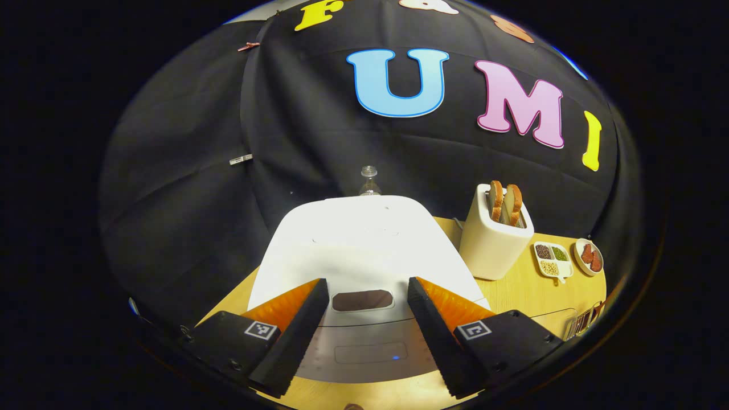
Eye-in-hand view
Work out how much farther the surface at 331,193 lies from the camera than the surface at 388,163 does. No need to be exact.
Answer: 12 centimetres
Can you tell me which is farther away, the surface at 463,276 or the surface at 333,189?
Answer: The surface at 333,189
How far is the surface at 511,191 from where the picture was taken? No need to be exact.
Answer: 29 centimetres
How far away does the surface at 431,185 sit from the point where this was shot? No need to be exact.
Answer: 56 centimetres
